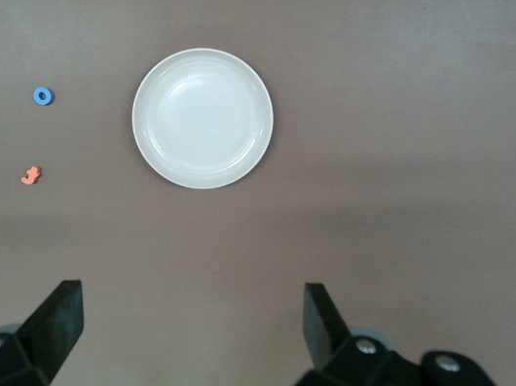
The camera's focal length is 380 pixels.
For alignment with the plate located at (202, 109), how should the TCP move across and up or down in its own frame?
Move 1.2 centimeters to the left and 8.0 centimeters up.
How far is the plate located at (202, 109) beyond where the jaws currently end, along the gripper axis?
39.5 centimeters more.
